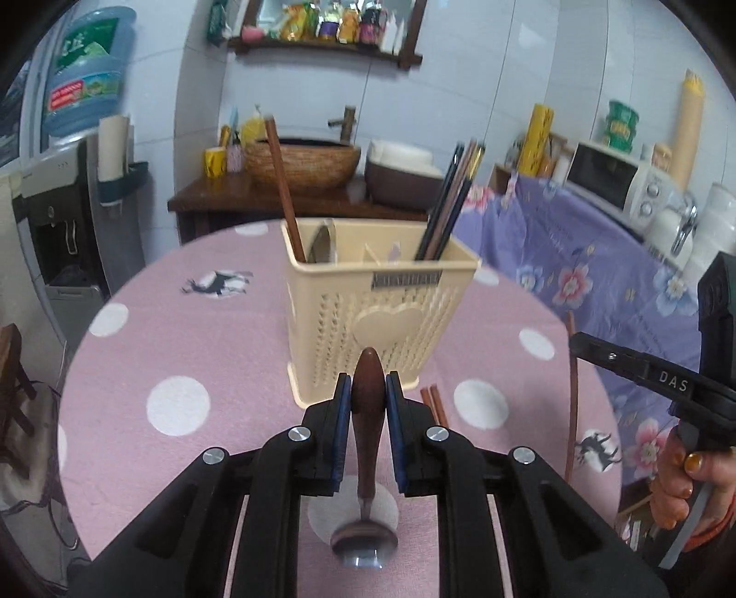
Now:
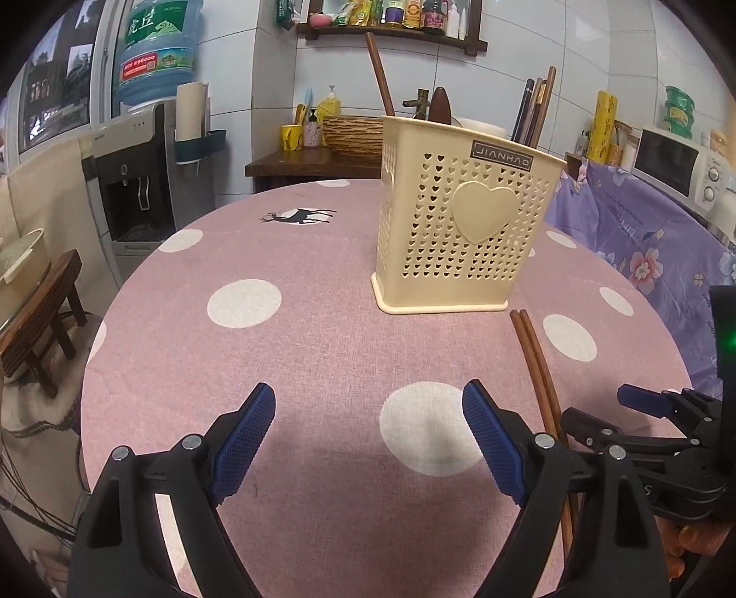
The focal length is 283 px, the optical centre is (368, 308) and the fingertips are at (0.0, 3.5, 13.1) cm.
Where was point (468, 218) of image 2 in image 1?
[371, 337]
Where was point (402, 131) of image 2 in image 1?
[298, 279]
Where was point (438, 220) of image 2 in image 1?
[341, 342]
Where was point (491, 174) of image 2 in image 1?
[394, 296]
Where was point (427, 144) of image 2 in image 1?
[324, 287]
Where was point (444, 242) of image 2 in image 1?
[349, 355]
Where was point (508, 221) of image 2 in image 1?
[413, 329]
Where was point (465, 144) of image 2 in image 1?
[365, 278]
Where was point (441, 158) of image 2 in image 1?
[340, 295]
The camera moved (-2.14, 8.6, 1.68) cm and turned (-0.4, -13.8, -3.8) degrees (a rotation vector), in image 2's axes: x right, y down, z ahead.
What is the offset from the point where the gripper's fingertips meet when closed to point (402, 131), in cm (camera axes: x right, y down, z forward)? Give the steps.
In image 1: (298, 279)
Lens distortion: too large to triangulate
Depth by eye ≈ 14.5 cm
Right of the camera ≈ 2.0 cm
Down from the camera ≈ -10.6 cm
Offset = (right, down, depth) - fingertips = (2.0, -10.6, 14.5) - (0.0, 3.5, 13.1) = (2.0, -14.1, 1.4) cm
Would closing now pinch that exact spot? no
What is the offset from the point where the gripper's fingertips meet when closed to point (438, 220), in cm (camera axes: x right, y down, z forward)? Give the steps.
In image 1: (341, 342)
Lens distortion: small
With the camera's turn undone = (341, 342) rotated by (0.4, 13.8, 3.8) degrees = (407, 341)
Shift in y = 341 - 220 = 121 px
Pixels from centre = 341 - 308 = 33 px
Depth = (focal length * move down - pixels from centre * move ahead) / shift = (283 * 8.6 - 33 * 1.68) / 121 = (2433.8 - 55.44) / 121 = 2378.36 / 121 = 19.7 cm
Right of the camera ≈ 5.1 cm
Down from the camera ≈ -6.5 cm
Offset = (right, down, depth) - fingertips = (5.1, -6.5, 19.7) - (0.0, 3.5, 13.1) = (5.1, -10.0, 6.6) cm
Would closing now pinch that exact spot? no
